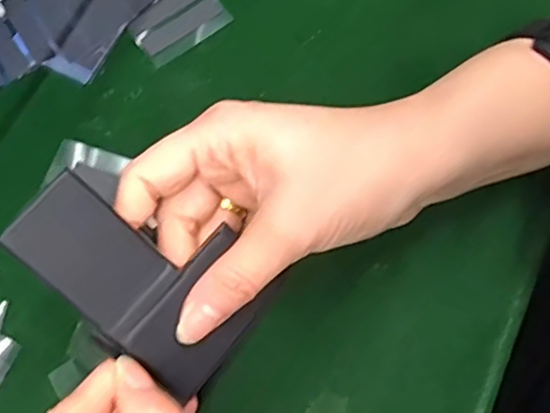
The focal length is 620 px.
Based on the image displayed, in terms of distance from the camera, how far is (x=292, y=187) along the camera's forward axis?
0.704 ft

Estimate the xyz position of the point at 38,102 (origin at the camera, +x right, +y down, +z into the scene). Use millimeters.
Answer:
(-124, -54, 314)

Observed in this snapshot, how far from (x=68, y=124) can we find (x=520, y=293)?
23.3 cm

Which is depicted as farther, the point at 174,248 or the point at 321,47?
the point at 321,47

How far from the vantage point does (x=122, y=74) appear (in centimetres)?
31.7

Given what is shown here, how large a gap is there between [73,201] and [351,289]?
0.134m

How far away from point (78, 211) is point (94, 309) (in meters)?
0.036

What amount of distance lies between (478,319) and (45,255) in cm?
18.7

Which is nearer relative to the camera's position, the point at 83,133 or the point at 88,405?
the point at 88,405

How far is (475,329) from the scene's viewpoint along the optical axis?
285mm

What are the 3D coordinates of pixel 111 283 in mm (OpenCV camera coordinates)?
(-60, 27, 226)

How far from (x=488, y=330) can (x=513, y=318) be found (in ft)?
0.044

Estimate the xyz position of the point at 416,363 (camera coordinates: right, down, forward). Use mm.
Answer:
(61, 67, 283)

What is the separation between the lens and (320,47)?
1.062 feet

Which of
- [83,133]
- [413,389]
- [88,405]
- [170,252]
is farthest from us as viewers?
[83,133]

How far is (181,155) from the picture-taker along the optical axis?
0.229 meters

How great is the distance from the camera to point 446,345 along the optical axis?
28.4 cm

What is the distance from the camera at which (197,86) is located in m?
0.315

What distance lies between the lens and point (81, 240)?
8.63 inches

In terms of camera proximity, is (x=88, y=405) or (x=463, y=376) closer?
(x=88, y=405)

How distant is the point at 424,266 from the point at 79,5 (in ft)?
0.744

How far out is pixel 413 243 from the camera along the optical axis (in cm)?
29.4

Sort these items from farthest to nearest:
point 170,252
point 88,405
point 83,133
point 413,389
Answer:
1. point 83,133
2. point 413,389
3. point 170,252
4. point 88,405
